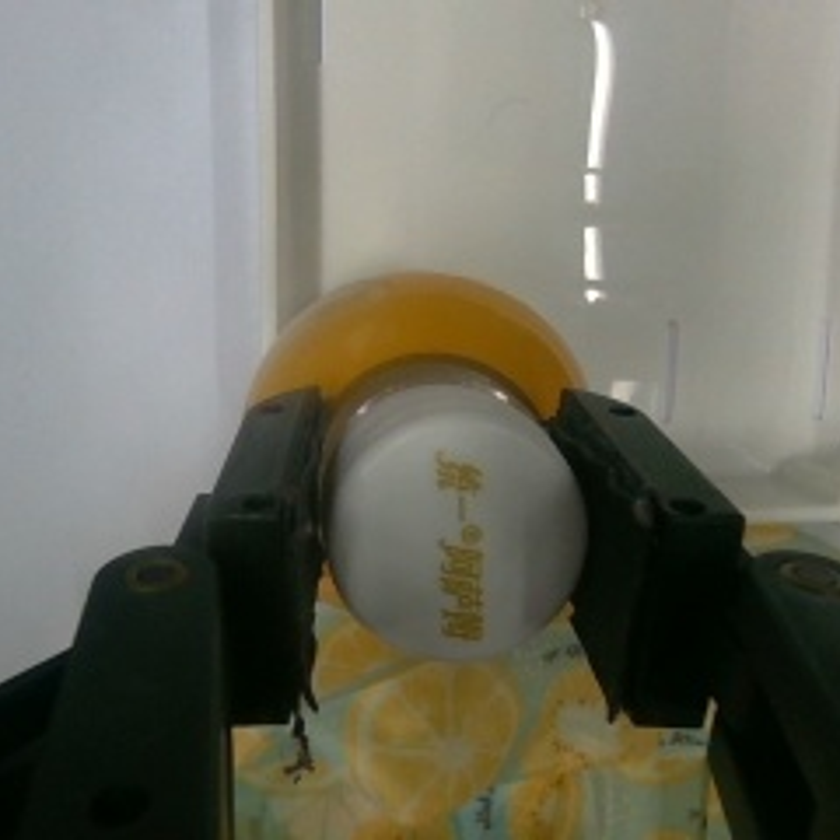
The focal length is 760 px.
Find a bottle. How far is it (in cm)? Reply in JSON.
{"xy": [439, 365], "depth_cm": 11.6}
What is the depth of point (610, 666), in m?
0.085
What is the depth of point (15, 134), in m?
0.236
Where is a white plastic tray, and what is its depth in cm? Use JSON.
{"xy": [712, 201], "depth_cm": 24.9}
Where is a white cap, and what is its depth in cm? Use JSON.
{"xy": [453, 505], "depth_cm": 8.9}
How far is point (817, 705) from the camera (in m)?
0.058
